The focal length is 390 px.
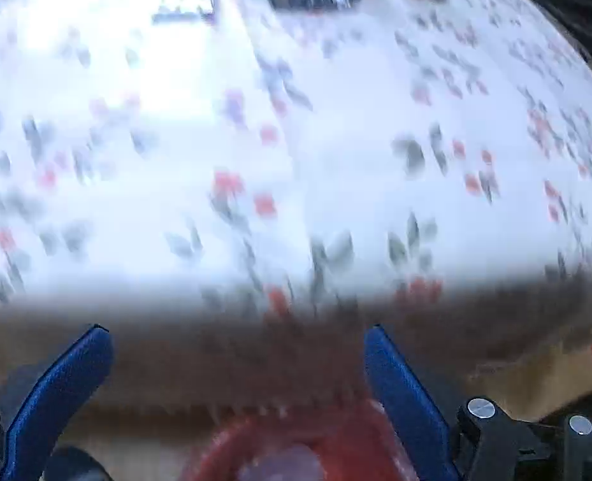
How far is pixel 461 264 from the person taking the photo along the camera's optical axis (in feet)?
0.64

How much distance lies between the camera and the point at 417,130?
231mm

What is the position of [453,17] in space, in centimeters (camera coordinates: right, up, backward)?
(17.7, 23.0, -34.4)

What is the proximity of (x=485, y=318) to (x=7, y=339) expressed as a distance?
11.31 inches

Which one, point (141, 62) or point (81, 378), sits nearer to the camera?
point (81, 378)

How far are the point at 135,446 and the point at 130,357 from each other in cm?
50.5

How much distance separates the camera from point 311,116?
219 millimetres

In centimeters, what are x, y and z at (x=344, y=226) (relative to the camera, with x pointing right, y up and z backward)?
(2.3, 0.7, -18.8)

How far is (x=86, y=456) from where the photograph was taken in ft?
1.69

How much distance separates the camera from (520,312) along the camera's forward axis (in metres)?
0.25

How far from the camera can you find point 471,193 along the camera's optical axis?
0.22 meters

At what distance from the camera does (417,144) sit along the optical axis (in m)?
0.22

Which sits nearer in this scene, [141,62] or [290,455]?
[141,62]

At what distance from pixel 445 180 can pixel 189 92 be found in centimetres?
15.9

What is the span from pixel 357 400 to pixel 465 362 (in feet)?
0.42

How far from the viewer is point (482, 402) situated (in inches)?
3.01

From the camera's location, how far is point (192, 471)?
1.113ft

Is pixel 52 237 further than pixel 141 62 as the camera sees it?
No

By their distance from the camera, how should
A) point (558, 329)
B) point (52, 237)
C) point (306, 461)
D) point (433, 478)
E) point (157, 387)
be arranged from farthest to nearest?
point (306, 461), point (558, 329), point (157, 387), point (52, 237), point (433, 478)

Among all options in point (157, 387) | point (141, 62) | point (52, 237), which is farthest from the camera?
point (157, 387)

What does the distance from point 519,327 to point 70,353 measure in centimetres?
31.8

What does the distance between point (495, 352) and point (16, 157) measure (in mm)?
424

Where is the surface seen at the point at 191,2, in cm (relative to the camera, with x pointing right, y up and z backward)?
(-7.9, 19.7, -27.1)
